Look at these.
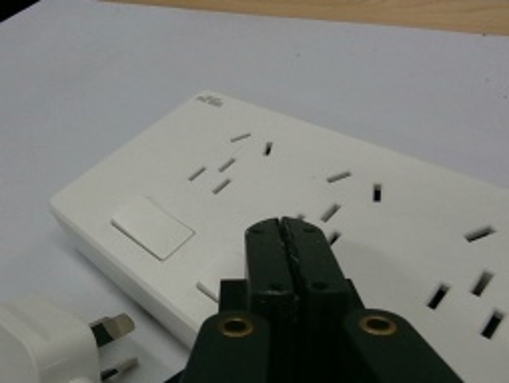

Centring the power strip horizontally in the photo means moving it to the left.
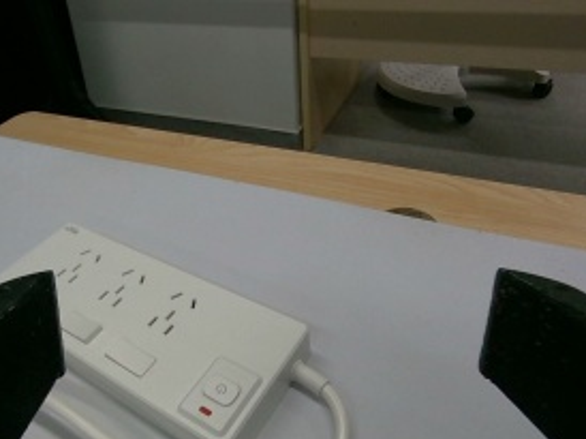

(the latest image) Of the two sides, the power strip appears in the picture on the left.
